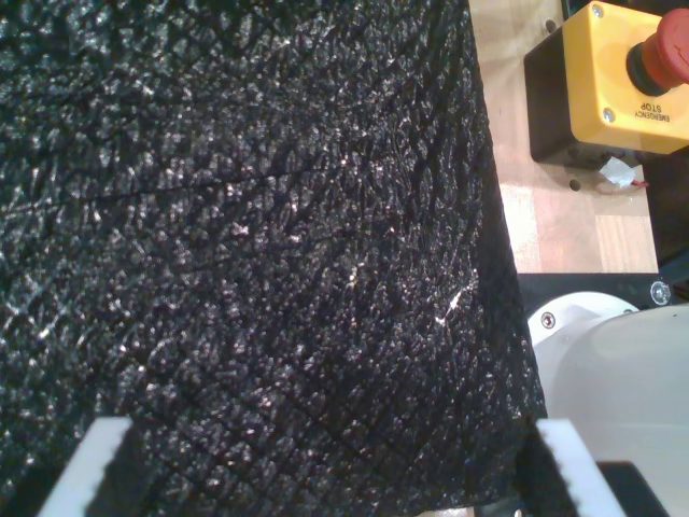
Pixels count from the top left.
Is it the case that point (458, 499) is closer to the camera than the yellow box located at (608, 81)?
Yes

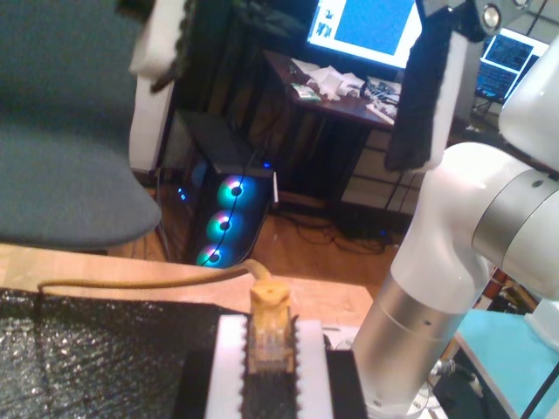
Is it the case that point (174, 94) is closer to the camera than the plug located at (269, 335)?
No

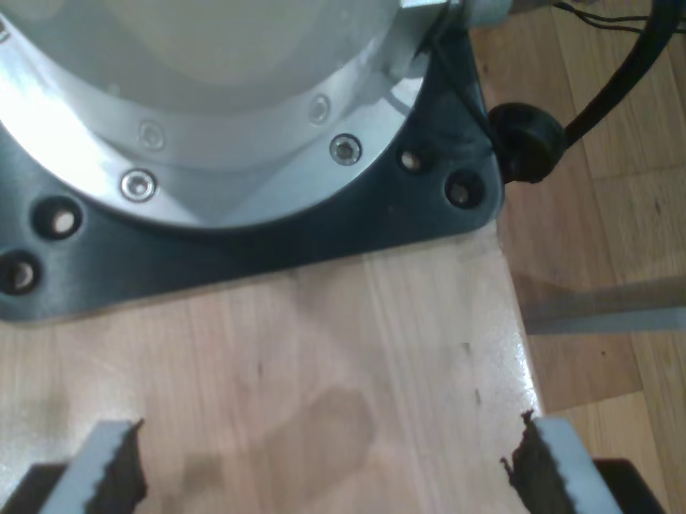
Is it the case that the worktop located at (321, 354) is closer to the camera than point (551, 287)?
Yes

